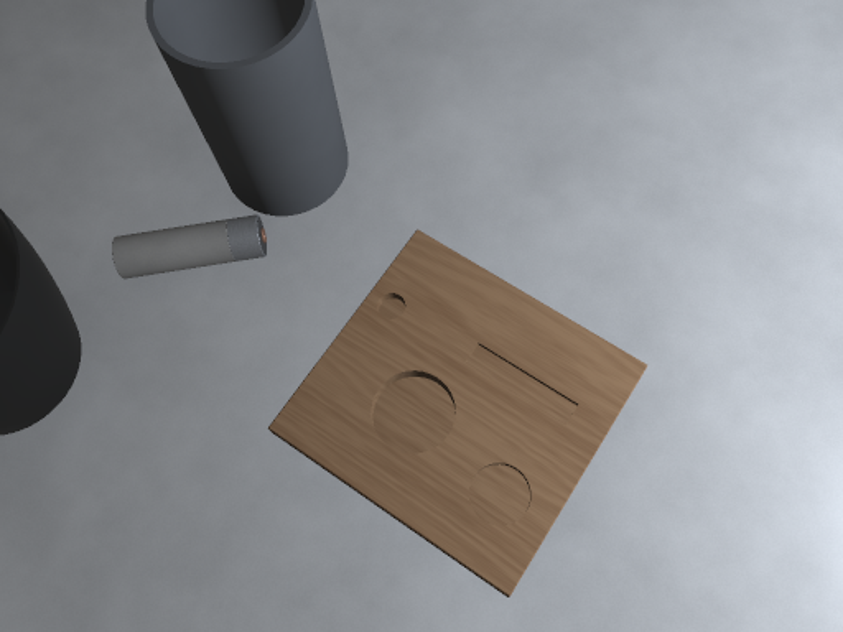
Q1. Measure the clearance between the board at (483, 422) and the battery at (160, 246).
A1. 5.5 centimeters

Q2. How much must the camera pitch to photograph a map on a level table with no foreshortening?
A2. 21°

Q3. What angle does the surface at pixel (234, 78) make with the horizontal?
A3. 90°

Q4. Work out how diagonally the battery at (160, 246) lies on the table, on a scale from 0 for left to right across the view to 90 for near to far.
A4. 9°

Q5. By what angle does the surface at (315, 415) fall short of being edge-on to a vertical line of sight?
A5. 90°

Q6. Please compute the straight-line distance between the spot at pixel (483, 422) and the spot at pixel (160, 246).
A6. 17.3 centimeters

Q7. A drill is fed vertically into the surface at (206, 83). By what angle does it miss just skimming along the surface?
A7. 0°

